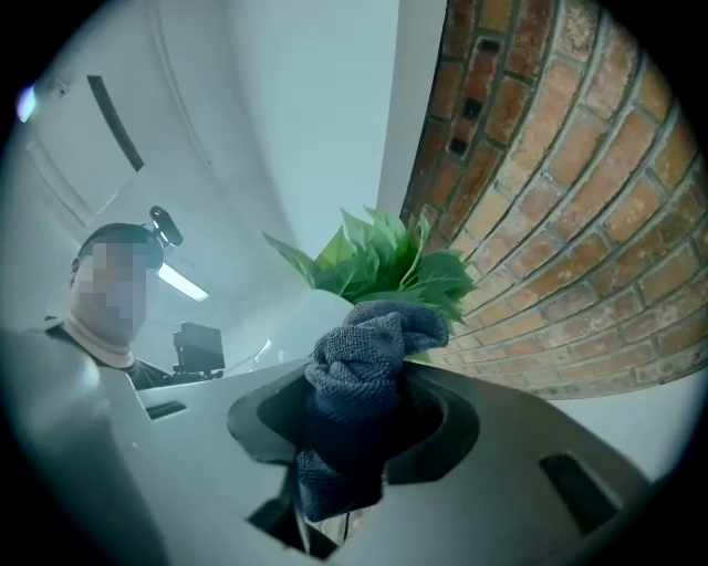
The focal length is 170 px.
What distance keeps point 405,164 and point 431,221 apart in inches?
6.93

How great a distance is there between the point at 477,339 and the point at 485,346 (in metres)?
0.03

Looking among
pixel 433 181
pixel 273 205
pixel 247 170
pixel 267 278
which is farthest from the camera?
pixel 267 278

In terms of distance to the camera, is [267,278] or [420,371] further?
[267,278]

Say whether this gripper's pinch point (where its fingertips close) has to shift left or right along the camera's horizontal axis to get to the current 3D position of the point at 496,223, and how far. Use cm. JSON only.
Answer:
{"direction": "right", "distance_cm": 29.5}

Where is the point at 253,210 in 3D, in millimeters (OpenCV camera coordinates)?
(-1213, -880, 1812)

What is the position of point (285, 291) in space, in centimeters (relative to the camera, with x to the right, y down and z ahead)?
(-119.2, 18.1, 290.8)

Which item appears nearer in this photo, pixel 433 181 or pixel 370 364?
pixel 370 364

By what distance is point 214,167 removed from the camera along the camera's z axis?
1.15 meters

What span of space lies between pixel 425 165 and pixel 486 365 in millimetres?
661

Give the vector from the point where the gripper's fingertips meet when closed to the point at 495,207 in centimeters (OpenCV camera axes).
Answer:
(28.2, -19.6, 14.1)

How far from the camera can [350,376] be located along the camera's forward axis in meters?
0.07

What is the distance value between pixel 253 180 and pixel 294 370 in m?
2.13

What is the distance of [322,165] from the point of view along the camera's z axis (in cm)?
44.4

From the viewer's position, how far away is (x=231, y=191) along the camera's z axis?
146.9 cm

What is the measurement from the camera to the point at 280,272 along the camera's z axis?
3028 mm

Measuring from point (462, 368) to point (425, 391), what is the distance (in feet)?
2.56

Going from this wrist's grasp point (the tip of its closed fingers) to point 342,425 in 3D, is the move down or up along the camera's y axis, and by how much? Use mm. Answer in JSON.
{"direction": "down", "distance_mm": 18}

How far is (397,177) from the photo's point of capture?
0.31 metres

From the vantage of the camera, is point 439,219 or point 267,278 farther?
point 267,278

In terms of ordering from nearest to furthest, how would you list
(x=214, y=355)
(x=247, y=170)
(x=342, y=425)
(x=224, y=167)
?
(x=342, y=425) → (x=214, y=355) → (x=224, y=167) → (x=247, y=170)

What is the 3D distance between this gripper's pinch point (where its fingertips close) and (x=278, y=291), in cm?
310.0

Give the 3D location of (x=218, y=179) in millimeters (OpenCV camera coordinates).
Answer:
(-1347, -1031, 1268)

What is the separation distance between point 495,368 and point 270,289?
10.505 ft

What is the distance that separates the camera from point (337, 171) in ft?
1.30

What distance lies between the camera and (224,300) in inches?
105.78

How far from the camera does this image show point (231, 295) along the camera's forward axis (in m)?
2.71
